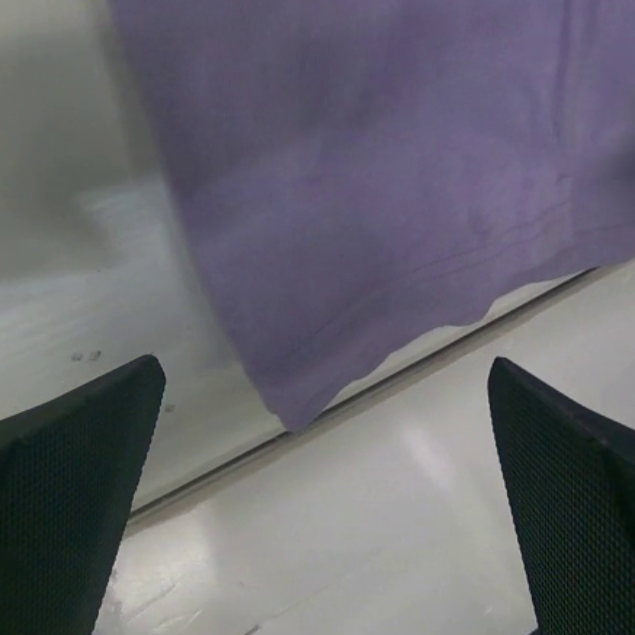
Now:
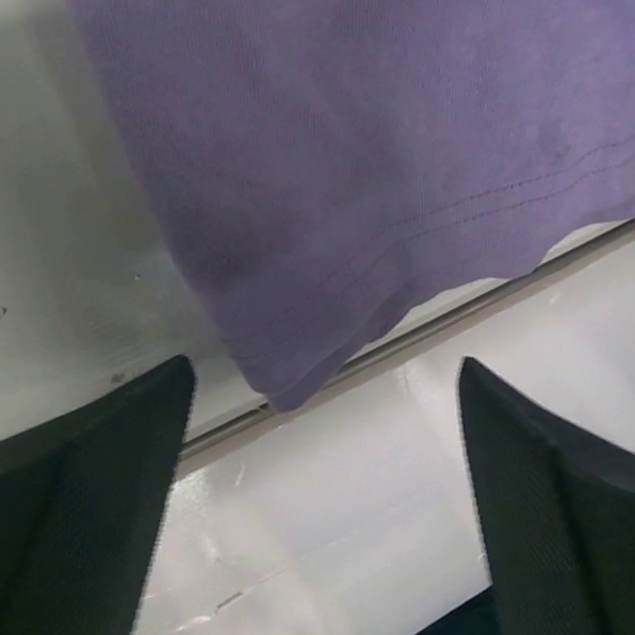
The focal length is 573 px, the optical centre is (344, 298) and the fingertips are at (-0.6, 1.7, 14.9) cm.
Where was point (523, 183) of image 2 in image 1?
[462, 254]
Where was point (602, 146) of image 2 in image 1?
[517, 225]
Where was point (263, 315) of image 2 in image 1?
[276, 358]
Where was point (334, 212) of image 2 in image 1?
[326, 280]
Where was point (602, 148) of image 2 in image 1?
[517, 227]
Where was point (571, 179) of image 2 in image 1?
[497, 249]
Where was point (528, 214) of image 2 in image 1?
[469, 275]
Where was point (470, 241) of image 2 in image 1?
[428, 297]
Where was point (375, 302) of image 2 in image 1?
[358, 348]
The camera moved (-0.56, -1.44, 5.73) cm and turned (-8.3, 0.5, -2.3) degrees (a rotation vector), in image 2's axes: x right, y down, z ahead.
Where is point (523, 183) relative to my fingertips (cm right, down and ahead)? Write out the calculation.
Match in image 1: (462, 254)
Lens distortion: small
Without the rotation = (462, 254) rotated by (8.3, -0.5, 2.3) degrees = (463, 174)
Disparity in x = 463 - 523 = -60 px
Pixels from centre = 463 - 344 = 119 px
Depth = (focal length · move right - pixels from centre · move ahead) / disparity = (573 · (-0.56) - 119 · 5.73) / (-60) = (-320.88 - 681.87) / (-60) = -1002.75 / (-60) = 16.7 cm
Right of the camera = (x - centre x) · depth / focal length = (523 - 344) · 16.7 / 573 = 5.2 cm
Down from the camera = (y - centre y) · depth / focal length = (183 - 298) · 16.7 / 573 = -3.4 cm
Offset = (right, down, depth) - fingertips = (5.2, -3.4, 16.7) - (-0.6, 1.7, 14.9) = (5.8, -5.1, 1.8) cm
Would the fingertips close on that exact spot? no
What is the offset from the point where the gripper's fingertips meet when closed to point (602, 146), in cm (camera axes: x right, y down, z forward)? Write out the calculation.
Match in image 1: (517, 225)
Lens distortion: small
Without the rotation = (517, 225) rotated by (8.3, -0.5, 2.3) degrees = (521, 146)
Disparity in x = 521 - 602 = -81 px
Pixels from centre = 521 - 344 = 177 px
Depth = (focal length · move right - pixels from centre · move ahead) / disparity = (573 · (-0.56) - 177 · 5.73) / (-81) = (-320.88 - 1014.21) / (-81) = -1335.09 / (-81) = 16.5 cm
Right of the camera = (x - centre x) · depth / focal length = (602 - 344) · 16.5 / 573 = 7.4 cm
Down from the camera = (y - centre y) · depth / focal length = (146 - 298) · 16.5 / 573 = -4.4 cm
Offset = (right, down, depth) - fingertips = (7.4, -4.4, 16.5) - (-0.6, 1.7, 14.9) = (8.0, -6.1, 1.6) cm
Would the fingertips close on that exact spot? no
